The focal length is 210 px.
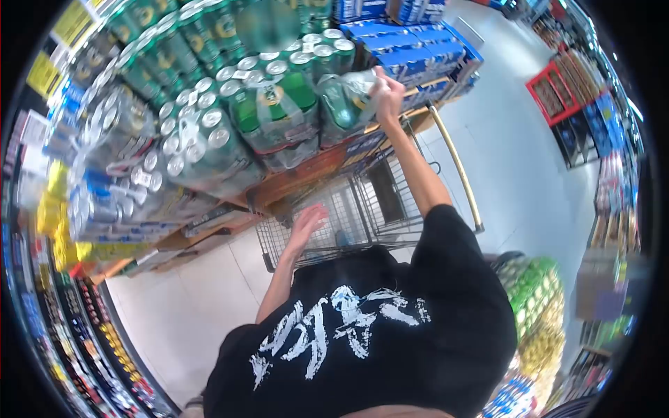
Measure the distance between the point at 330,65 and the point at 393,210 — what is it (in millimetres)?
642

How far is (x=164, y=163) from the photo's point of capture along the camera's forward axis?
0.410m

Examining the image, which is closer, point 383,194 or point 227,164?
point 227,164

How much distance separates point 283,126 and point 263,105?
67 millimetres

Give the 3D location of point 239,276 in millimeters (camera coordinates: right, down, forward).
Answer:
(-609, 481, 1347)

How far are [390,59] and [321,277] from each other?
2.072 ft

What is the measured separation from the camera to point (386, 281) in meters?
0.466

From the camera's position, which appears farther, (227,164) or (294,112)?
(227,164)

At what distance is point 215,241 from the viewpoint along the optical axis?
134.0 centimetres

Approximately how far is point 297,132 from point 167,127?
1.192ft

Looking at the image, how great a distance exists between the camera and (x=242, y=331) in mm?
333

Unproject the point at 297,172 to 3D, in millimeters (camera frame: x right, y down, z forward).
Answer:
(-132, -153, 927)

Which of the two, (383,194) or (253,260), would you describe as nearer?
(383,194)

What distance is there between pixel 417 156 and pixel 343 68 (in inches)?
13.92

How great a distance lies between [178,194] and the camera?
1.603ft

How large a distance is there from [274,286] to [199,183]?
0.334 m

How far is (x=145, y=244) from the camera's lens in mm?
644

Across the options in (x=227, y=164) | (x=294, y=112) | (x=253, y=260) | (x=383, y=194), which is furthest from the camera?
(x=253, y=260)

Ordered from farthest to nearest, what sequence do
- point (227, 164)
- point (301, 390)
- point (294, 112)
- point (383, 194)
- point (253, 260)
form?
point (253, 260), point (383, 194), point (227, 164), point (294, 112), point (301, 390)

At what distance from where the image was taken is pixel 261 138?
0.467 meters

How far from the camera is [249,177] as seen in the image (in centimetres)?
64.6

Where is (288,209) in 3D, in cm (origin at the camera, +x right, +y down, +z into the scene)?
(-22.5, 1.1, 121.2)

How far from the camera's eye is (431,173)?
1.286 feet
